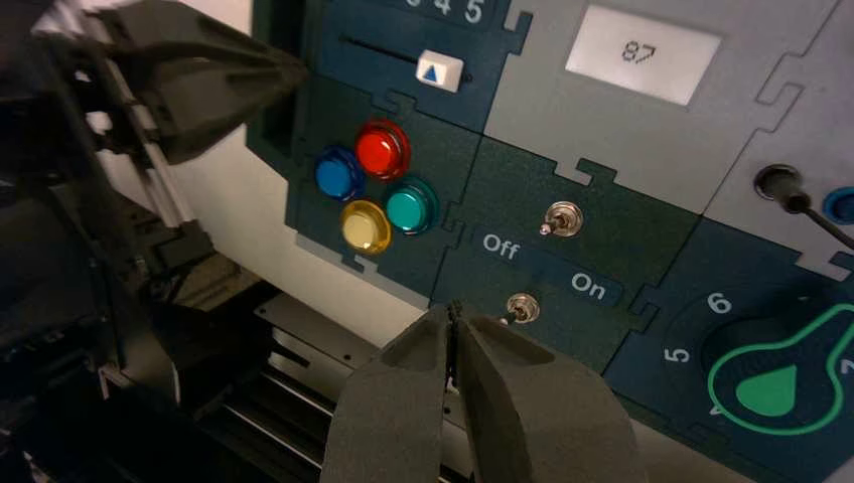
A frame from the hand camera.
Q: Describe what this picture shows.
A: A dark gripper with its fingers closed is held over a panel of interlocking grey, blue and green tiles fitted with coloured buttons, toggle switches, a slider and a small screen.
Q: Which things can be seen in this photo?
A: There are gripper fingers, a panel with red, blue, green and yellow buttons, two toggle switches, a slider, a small display, a numbered dial area with a green outline, and a black cable plugged in near a blue ring.
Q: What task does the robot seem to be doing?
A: The gripper seems to be reaching for the lower toggle switch on a control panel, perhaps to flip it.
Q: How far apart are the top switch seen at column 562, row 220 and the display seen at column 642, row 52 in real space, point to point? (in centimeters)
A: 7.7 centimeters
